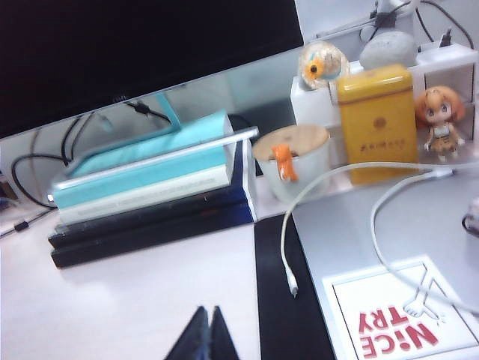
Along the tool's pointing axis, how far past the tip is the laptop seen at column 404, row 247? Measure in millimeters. 175
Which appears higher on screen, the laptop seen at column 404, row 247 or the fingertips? the laptop seen at column 404, row 247
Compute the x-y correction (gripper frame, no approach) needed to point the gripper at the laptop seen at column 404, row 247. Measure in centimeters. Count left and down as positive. [-15, 14]
